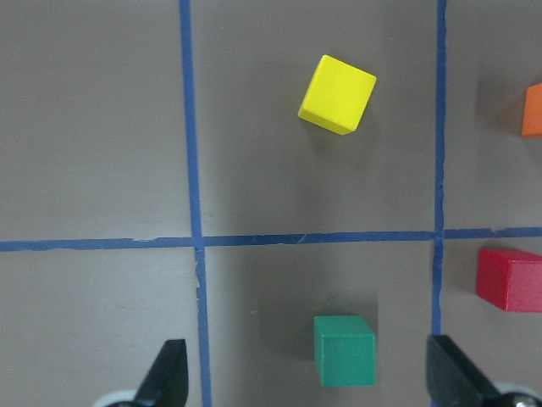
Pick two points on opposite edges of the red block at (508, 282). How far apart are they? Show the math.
Actual size ≈ 6.0 cm
Edge pixels: (508, 249), (508, 310)
Size in the image = 310 − 249 = 61 px
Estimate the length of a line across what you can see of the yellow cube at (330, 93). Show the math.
Actual size ≈ 5.1 cm
Edge pixels: (310, 85), (365, 108)
Size in the image = √((365 − 310)² + (108 − 85)²) = 60 px
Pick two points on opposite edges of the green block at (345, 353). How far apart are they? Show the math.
Actual size ≈ 6.3 cm
Edge pixels: (345, 316), (345, 386)
Size in the image = 386 − 316 = 70 px
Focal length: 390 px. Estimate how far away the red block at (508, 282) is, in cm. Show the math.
Distance from the camera = focal length × actual size / size in the image = 390 × 6.0 / 61 = 38.4 cm
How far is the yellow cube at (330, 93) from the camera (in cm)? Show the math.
Distance from the camera = focal length × actual size / size in the image = 390 × 5.1 / 60 = 33.1 cm
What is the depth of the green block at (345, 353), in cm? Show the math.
Distance from the camera = focal length × actual size / size in the image = 390 × 6.3 / 70 = 35.1 cm
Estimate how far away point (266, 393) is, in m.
0.403
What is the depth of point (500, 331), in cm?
40.8
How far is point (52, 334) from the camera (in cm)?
38.9
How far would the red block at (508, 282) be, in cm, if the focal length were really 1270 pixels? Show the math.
Distance from the camera = focal length × actual size / size in the image = 1270 × 6.0 / 61 = 124.9 cm
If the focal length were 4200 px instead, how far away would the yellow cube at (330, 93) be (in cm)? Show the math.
Distance from the camera = focal length × actual size / size in the image = 4200 × 5.1 / 60 = 357.0 cm
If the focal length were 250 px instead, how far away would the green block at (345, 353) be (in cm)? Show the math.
Distance from the camera = focal length × actual size / size in the image = 250 × 6.3 / 70 = 22.5 cm
